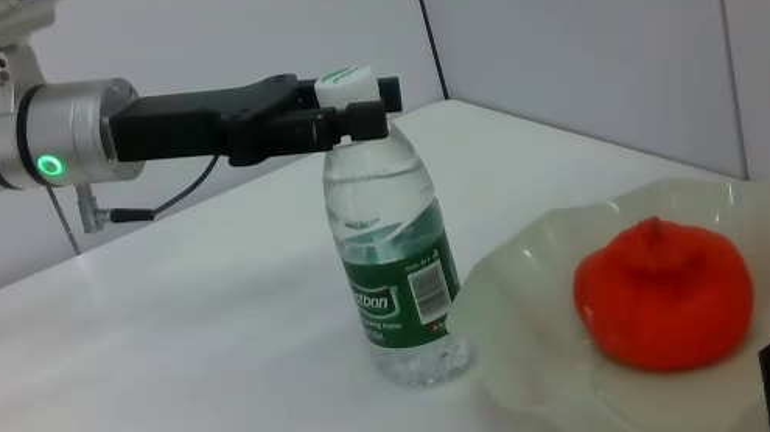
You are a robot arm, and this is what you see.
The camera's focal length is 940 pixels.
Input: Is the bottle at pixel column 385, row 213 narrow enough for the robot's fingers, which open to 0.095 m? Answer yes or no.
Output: yes
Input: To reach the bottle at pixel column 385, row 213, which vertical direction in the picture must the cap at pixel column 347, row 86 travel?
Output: down
